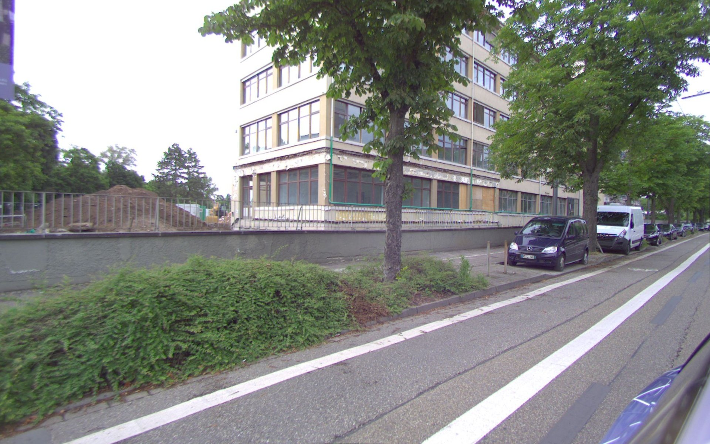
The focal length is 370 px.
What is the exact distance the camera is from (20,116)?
25.8m

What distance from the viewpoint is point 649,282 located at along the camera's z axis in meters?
9.25

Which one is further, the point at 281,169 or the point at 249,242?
the point at 281,169

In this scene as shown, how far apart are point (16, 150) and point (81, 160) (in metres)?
51.7

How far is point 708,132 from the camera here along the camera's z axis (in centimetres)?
3435

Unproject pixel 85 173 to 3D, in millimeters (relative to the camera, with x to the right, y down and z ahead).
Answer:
(-49233, -7869, 68260)

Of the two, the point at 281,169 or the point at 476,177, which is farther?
the point at 476,177

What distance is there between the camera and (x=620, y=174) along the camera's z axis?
24.6 m

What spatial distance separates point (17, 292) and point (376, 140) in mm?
7027

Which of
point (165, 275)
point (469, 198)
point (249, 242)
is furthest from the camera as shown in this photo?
point (469, 198)

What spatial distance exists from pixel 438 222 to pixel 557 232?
17.9 metres

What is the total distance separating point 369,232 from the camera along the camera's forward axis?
41.1 feet

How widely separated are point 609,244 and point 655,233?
10535 millimetres

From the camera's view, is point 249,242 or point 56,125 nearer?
point 249,242

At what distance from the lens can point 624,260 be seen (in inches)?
588

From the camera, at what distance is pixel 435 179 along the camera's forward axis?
30915 mm

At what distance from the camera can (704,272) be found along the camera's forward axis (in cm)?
1103

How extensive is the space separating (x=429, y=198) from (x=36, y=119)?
29833 millimetres

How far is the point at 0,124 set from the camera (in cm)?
2349

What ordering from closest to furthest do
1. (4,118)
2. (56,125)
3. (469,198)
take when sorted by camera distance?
(4,118), (56,125), (469,198)

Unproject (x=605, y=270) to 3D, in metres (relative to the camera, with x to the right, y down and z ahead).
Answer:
(8.29, 1.64, 11.90)

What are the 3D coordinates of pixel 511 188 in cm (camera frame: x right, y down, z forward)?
(1807, -314, 4115)

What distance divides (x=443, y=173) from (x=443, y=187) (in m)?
1.20
